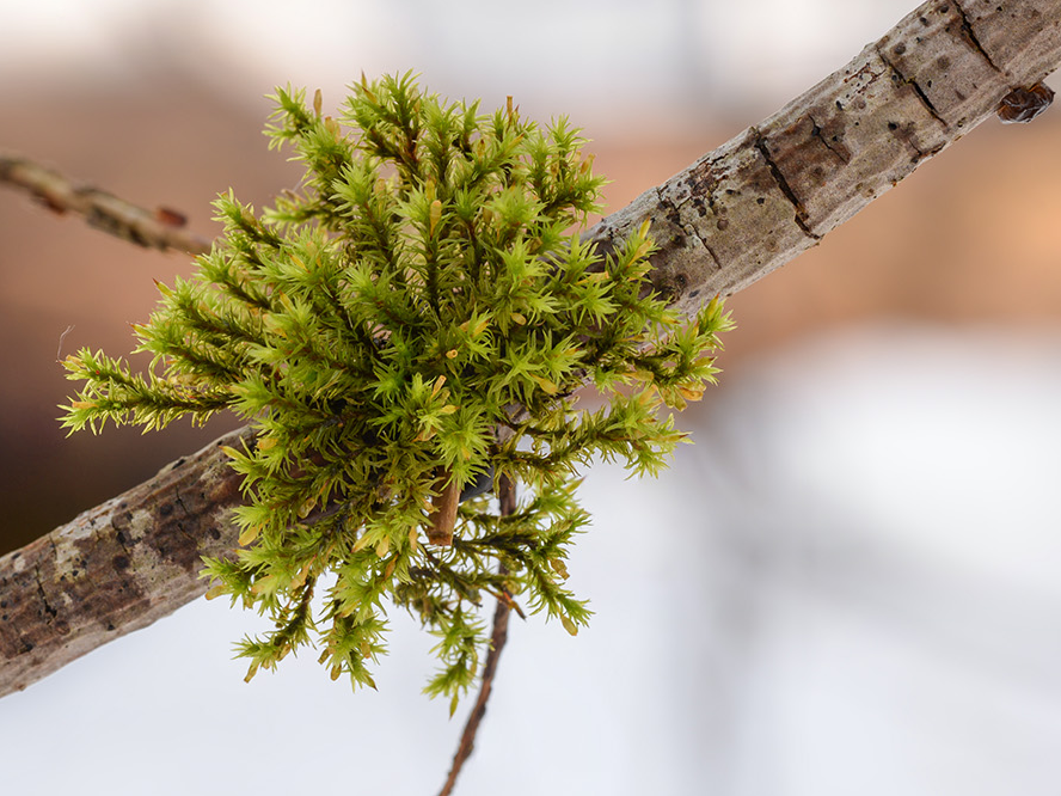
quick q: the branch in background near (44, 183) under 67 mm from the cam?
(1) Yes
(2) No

(2) No

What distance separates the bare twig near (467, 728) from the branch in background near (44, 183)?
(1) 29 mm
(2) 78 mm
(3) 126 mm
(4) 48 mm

(4) 48 mm

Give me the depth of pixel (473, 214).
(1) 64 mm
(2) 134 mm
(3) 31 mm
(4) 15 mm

(1) 64 mm

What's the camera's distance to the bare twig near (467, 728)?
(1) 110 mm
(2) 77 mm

(2) 77 mm

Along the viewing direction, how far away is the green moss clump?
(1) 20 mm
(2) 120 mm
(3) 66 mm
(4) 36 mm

(3) 66 mm

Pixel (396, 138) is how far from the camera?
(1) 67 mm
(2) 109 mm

(1) 67 mm

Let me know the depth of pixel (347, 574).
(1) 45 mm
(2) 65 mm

(2) 65 mm

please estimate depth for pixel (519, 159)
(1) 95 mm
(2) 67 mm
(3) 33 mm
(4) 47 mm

(2) 67 mm

